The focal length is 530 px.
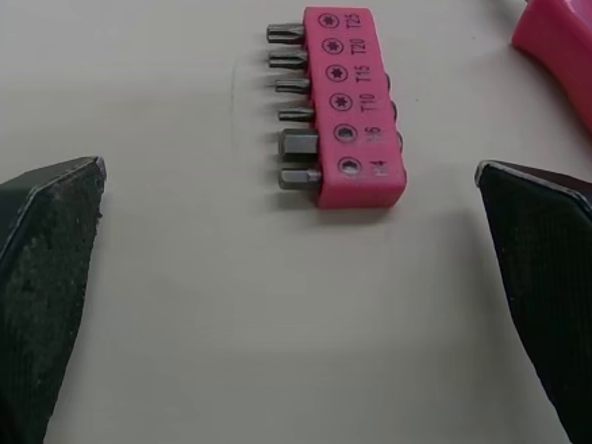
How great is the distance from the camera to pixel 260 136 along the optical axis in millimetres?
118

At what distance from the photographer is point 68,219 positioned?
0.257 ft

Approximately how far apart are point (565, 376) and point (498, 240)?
0.091ft

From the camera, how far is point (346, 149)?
108mm

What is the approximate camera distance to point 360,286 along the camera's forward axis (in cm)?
10.2

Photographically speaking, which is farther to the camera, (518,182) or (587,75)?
(587,75)

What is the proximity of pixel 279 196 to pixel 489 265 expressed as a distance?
0.04 metres

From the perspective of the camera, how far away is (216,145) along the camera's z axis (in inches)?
4.59

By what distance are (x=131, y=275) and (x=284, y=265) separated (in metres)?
0.03

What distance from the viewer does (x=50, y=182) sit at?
0.07 metres

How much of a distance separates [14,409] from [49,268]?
0.02m

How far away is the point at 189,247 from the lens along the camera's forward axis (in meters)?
0.10

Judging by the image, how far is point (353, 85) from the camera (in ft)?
0.38

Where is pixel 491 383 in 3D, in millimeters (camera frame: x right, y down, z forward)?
(33, 28, 93)

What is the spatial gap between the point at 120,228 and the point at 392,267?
0.06 metres

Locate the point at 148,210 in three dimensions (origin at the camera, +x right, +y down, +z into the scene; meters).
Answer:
(-0.031, -0.002, 0.107)

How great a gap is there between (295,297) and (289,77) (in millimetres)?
54

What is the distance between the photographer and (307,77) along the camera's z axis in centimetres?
12.4

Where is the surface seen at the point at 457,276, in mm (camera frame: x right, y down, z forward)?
(31, 11, 105)
